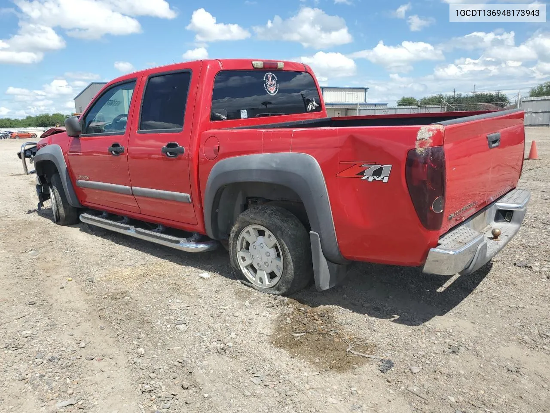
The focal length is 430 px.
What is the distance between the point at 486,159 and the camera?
10.2 ft

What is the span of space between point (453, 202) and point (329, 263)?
972 millimetres

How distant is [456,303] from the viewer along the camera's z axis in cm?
341

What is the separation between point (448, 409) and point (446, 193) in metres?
1.21

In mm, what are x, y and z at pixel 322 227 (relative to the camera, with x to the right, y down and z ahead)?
(338, 151, 3064)

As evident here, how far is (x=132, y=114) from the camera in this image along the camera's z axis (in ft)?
14.8

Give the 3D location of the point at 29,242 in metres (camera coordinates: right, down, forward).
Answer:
(-3.16, 0.46, 5.54)

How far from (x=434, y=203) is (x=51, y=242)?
4.80m

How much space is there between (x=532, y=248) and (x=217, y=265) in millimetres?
3247

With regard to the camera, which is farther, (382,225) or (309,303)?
(309,303)

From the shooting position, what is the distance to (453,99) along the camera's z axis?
28.3 m

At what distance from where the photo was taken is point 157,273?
4289 millimetres

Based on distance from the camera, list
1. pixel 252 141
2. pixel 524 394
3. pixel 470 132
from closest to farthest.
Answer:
1. pixel 524 394
2. pixel 470 132
3. pixel 252 141

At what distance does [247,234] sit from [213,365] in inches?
49.5

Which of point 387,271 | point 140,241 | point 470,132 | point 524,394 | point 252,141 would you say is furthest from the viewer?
point 140,241

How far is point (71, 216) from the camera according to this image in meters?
6.25

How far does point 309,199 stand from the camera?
3064mm

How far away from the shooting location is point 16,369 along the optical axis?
2746mm

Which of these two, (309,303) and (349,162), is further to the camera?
(309,303)

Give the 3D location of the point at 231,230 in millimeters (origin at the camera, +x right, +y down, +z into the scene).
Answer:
(-385, 214, 3805)

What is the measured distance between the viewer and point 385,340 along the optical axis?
2934mm

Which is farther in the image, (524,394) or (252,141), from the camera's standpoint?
(252,141)

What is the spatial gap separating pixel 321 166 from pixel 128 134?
249cm
